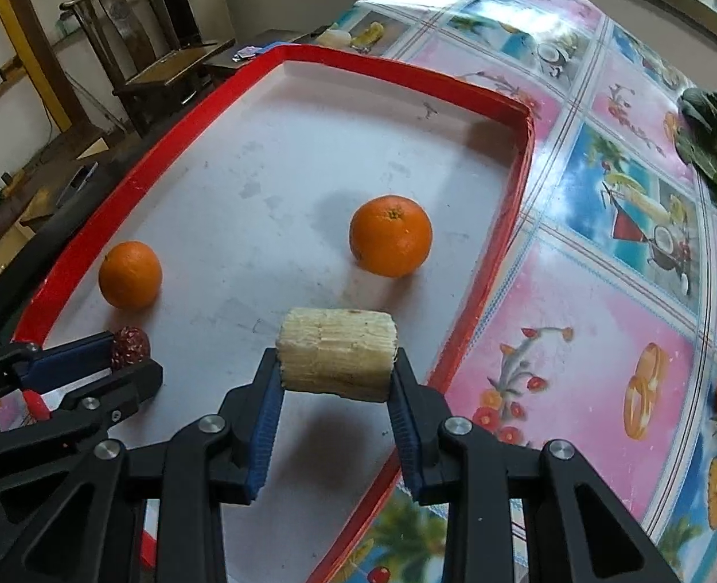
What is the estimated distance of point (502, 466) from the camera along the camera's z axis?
0.065 metres

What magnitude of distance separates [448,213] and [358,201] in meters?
0.046

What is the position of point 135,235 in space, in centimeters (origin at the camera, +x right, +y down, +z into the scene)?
(-13.1, -3.2, 17.7)

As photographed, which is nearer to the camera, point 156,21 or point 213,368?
point 213,368

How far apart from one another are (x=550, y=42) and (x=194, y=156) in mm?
320

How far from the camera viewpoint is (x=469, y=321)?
12.2 cm

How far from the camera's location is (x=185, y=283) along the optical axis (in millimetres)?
159

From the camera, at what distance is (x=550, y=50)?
225 millimetres

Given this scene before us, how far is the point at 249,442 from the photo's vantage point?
0.072 m

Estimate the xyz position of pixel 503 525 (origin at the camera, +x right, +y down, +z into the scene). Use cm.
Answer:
(2.7, 4.3, 5.0)

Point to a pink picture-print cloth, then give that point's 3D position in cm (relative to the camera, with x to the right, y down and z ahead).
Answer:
(595, 306), at (11.8, 0.9, 14.7)

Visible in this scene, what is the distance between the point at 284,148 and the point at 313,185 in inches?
1.53

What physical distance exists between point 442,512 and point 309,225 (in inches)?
5.56

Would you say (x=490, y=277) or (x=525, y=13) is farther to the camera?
(x=525, y=13)

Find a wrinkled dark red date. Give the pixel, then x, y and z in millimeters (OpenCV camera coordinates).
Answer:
(130,345), at (-99, 25, 130)

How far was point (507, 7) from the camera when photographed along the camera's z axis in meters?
0.242

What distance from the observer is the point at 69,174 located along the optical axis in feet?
2.357

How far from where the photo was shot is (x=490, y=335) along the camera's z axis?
0.482 ft

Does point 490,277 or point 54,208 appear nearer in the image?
point 490,277
